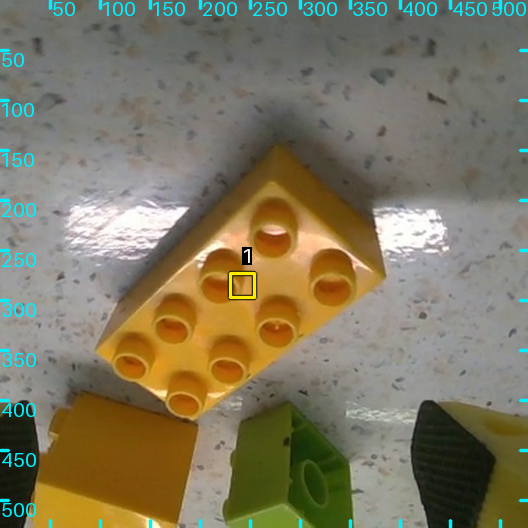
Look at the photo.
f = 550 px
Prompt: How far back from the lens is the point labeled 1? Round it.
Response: Approximately 0.11 meters.

